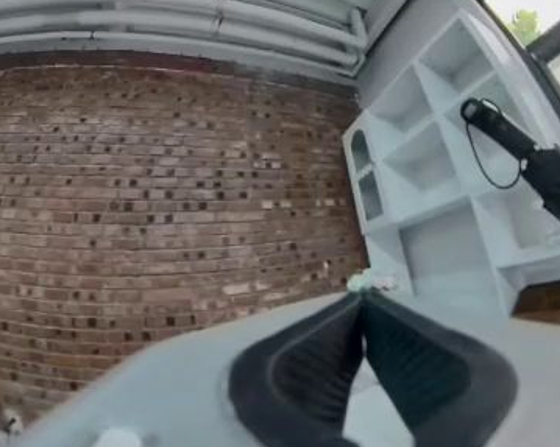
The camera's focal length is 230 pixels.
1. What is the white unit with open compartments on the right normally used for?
It's normally used for storing and displaying things.
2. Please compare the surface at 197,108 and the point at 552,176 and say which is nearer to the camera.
The point at 552,176
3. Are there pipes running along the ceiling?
Yes, there are.
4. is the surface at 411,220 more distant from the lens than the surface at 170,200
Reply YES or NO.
NO
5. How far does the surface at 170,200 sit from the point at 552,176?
128.4 cm
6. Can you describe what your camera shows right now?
I'm looking across a pale surface toward a brown brick wall, with white pipes along the ceiling above it. A white shelving unit with open compartments stands on the right, and a black device with a looped cable is in front of it. My dark, ridged gripper fingers are at the bottom of the view.
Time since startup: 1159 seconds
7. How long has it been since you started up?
1159 seconds.
